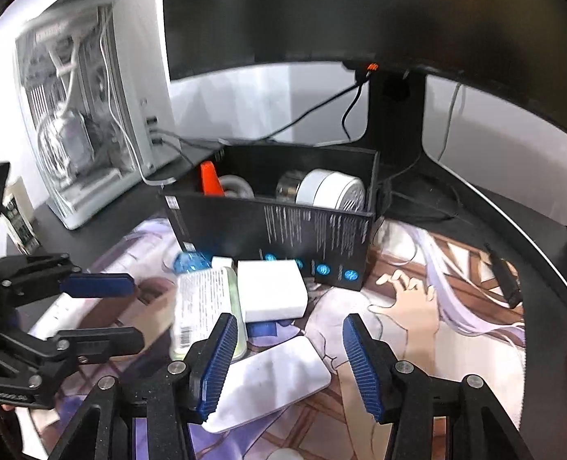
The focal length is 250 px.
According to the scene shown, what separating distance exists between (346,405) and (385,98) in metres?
0.382

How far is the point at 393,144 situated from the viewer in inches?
13.84

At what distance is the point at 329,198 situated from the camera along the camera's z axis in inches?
7.84

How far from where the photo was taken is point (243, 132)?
0.738 metres

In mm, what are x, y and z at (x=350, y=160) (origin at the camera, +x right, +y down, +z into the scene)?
(67, -71, 242)

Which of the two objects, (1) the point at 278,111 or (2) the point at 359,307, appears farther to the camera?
(1) the point at 278,111

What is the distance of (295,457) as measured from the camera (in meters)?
0.096

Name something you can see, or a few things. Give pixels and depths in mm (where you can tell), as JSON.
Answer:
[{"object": "orange cone", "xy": [211, 179], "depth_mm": 195}, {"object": "flat white case", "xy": [270, 381], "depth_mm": 132}, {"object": "green-yellow labelled pack", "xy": [205, 306], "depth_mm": 167}, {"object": "white square charger", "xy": [270, 287], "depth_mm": 166}, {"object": "white PC case", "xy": [95, 98]}, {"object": "white cylinder", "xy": [332, 190], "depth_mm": 204}]

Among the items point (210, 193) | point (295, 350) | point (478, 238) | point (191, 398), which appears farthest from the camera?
point (478, 238)

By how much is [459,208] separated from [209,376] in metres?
0.340

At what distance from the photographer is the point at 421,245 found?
22.5 centimetres

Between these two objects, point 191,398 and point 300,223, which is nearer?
point 191,398

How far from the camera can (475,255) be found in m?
0.206

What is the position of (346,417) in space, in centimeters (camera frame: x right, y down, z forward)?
(3.6, 10.8, 11.3)

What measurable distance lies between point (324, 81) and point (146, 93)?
0.392 m

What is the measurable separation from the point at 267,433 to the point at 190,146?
1.943 ft

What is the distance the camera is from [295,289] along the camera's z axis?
0.536ft

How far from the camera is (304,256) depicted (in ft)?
0.604
